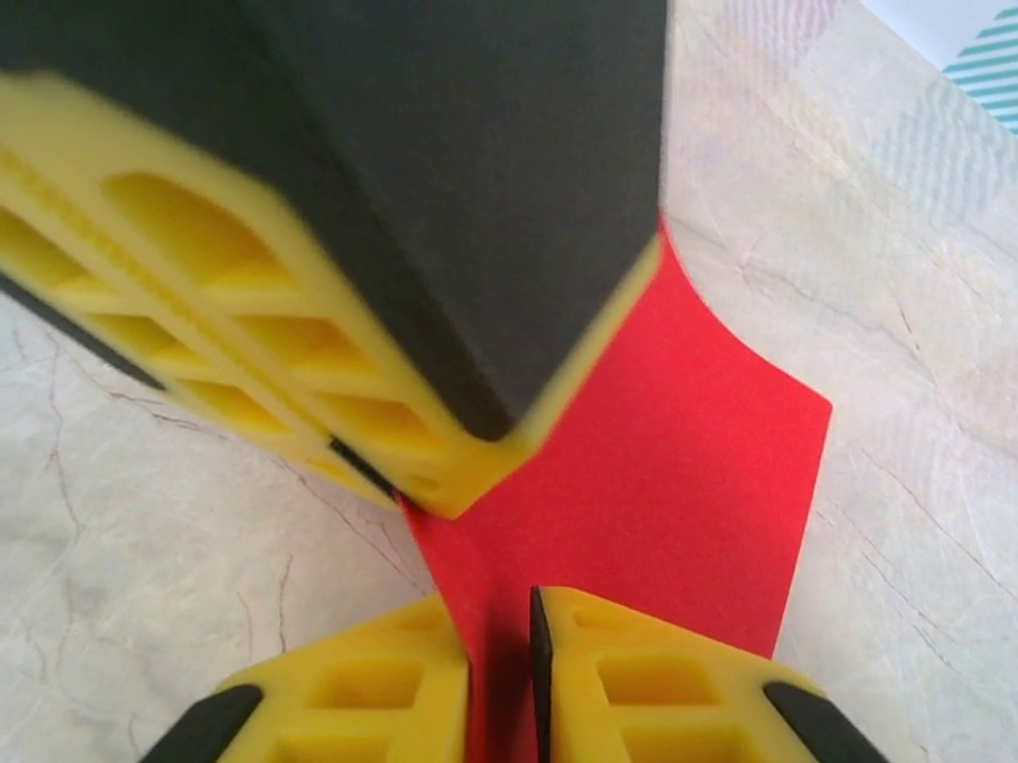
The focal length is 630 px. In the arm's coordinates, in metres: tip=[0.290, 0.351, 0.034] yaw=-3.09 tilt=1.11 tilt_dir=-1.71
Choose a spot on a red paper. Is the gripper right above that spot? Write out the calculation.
Red paper: pixel (684, 477)
Going straight down, the gripper lands at: (505, 624)
Error right in the image ≈ 0.047 m
Error up in the image ≈ 0.039 m
Image right, in the arm's axes = (cos(yaw), sin(yaw)) = (cos(-3.09), sin(-3.09)) = (-0.999, -0.052)
Image up, in the arm's axes = (-sin(yaw), cos(yaw)) = (0.052, -0.999)
Move = error right · image right + error up · image up = 0.047 · (-0.999, -0.052) + 0.039 · (0.052, -0.999) = (-0.045, -0.041) m
New position = tip + move = (0.290, 0.351) + (-0.045, -0.041) = (0.245, 0.310) m
Distance to move = √((-0.045)² + (-0.041)²) = 0.061 m
Lined up (within 0.02 m)? 0.061 ≥ 0.02, so no
